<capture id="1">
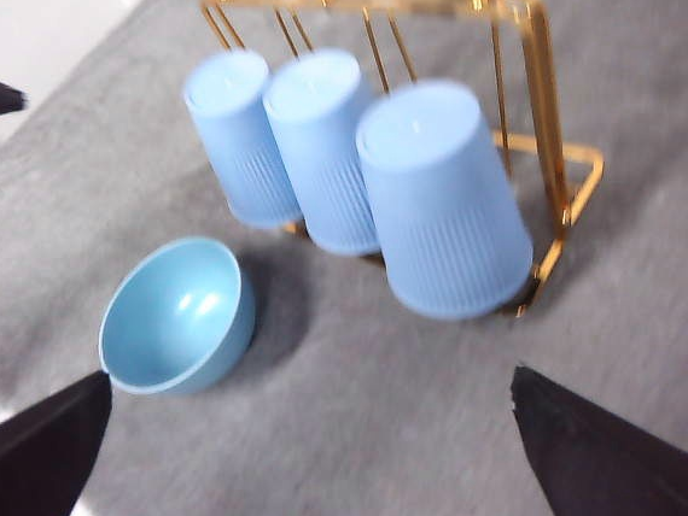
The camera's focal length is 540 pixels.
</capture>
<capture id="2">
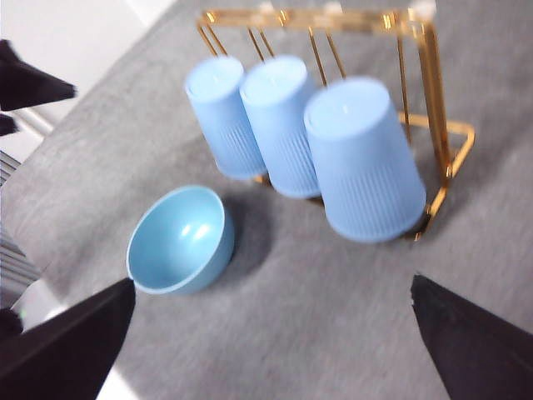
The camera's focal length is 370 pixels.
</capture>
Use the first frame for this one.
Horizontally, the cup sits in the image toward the right.
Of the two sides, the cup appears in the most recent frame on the right.
